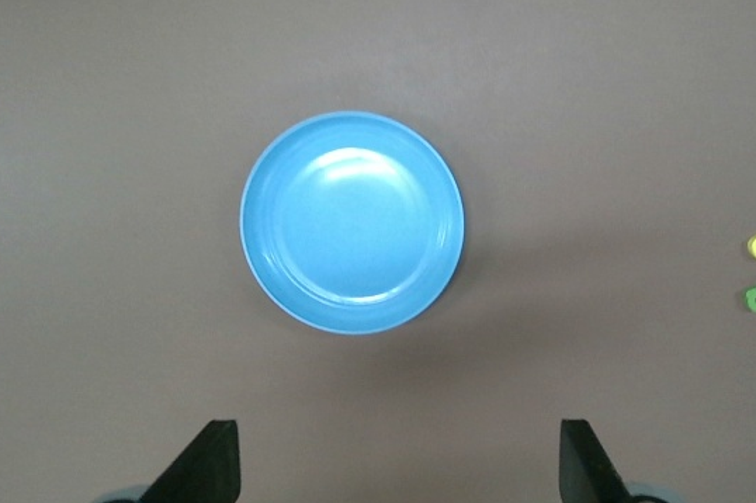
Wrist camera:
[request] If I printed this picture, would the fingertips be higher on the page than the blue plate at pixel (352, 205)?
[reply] No.
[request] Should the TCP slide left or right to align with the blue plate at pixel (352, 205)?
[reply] Left.
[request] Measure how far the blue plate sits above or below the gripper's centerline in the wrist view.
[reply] Up 51 millimetres.
